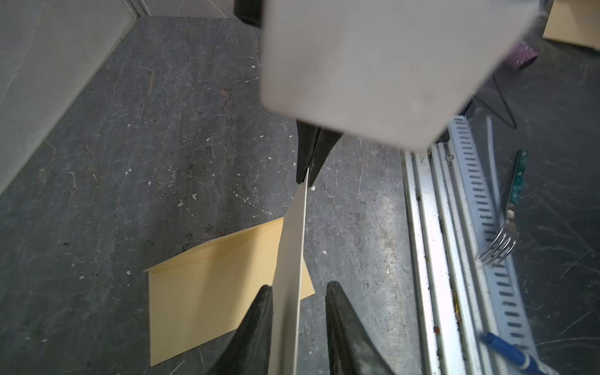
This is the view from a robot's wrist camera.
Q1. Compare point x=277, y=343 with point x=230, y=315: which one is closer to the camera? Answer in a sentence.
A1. Point x=277, y=343 is closest.

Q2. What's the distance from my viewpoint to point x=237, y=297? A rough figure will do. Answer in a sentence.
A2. It's roughly 29 cm from the lens.

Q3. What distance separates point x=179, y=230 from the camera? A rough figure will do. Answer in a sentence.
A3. It's roughly 33 cm from the lens.

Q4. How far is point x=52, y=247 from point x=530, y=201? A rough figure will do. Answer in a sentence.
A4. I'd say 75 cm.

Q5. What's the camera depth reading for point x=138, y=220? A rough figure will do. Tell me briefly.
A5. 34 cm or so.

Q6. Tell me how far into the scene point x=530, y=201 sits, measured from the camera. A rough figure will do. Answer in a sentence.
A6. I'd say 33 cm.

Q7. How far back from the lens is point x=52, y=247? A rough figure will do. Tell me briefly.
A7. Around 33 cm.

